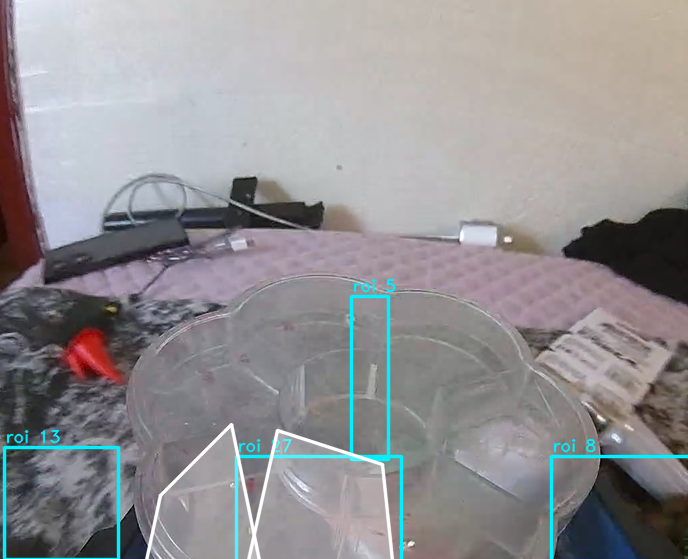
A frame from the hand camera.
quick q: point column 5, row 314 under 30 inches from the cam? yes
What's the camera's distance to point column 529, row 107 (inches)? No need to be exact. 19 inches
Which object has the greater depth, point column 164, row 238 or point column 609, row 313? point column 164, row 238
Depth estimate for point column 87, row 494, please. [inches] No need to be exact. 9 inches
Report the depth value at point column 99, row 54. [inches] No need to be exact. 20 inches
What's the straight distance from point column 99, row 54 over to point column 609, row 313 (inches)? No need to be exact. 28 inches
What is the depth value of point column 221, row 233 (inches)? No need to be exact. 20 inches
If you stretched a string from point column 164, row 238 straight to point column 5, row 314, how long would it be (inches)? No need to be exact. 8 inches
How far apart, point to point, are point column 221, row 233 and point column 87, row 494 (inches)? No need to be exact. 13 inches
